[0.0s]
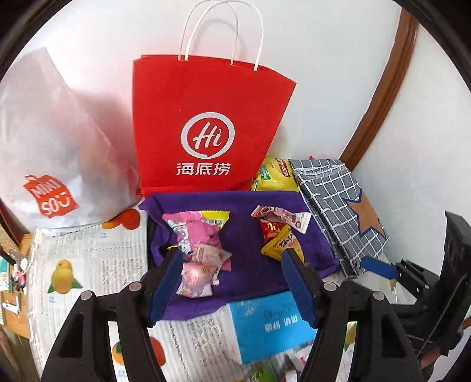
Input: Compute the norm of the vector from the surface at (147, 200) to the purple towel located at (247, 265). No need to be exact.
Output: 8 inches.
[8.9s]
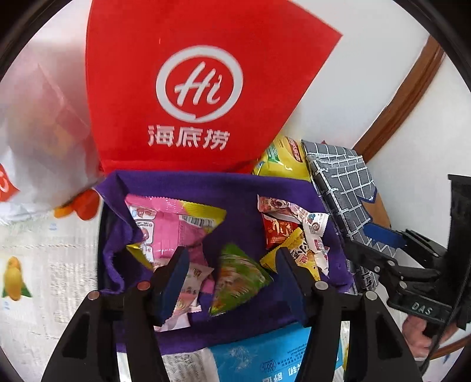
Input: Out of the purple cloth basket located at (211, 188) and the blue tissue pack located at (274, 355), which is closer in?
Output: The blue tissue pack.
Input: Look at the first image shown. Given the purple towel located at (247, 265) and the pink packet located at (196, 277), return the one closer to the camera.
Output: The pink packet.
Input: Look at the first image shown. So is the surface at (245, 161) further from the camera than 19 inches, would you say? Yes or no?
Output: No.
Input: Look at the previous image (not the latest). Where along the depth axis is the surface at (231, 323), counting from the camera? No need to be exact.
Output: 8 inches.
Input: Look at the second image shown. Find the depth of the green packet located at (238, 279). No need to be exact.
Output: 7 inches.
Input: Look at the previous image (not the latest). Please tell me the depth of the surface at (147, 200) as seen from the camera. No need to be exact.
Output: 12 inches.
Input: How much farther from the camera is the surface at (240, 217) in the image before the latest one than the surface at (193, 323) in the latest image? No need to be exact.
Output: 8 inches.
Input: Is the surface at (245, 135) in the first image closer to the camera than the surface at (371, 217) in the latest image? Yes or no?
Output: Yes.
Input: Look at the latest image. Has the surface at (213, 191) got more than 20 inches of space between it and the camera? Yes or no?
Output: No.
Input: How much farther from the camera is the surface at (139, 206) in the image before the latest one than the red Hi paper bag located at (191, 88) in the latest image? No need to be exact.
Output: 6 inches.
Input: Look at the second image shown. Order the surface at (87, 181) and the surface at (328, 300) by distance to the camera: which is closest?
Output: The surface at (328, 300).
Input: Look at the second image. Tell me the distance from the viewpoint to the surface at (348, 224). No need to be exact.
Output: 10 inches.
